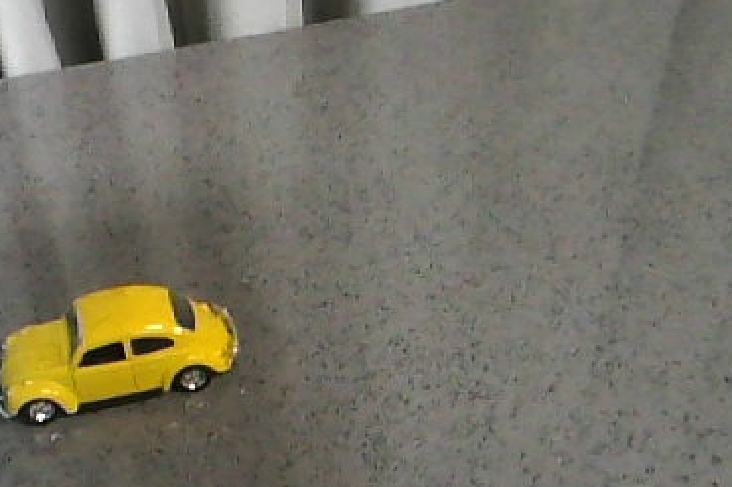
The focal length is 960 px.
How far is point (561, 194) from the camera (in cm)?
52.4
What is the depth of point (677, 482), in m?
0.384
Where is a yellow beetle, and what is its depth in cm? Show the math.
Position in the image: (133, 338)
Endpoints: (98, 290), (120, 396)
Size in the image = sqrt((120 - 98)**2 + (396 - 290)**2) = 108 px
Physical size ~ 4.9 cm
Distance from the camera = focal length * physical size / size in the image = 960 * 4.9 / 108 = 43.6 cm
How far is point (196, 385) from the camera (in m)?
0.438
